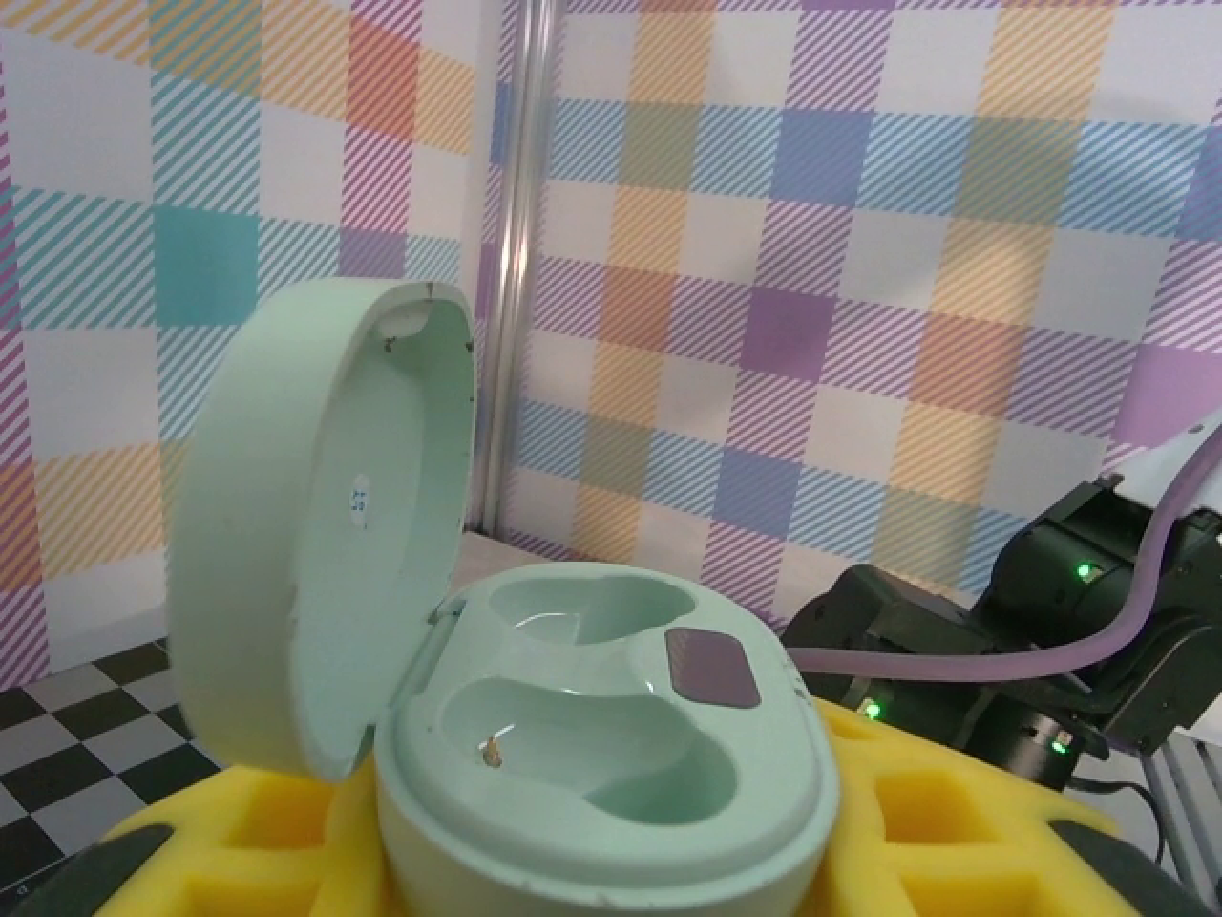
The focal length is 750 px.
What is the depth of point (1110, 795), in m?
0.579
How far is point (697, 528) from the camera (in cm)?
87.4
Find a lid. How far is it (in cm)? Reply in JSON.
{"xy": [273, 581], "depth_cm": 6.0}
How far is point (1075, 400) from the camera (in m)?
0.678
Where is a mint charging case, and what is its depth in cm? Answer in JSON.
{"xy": [596, 740], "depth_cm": 8.0}
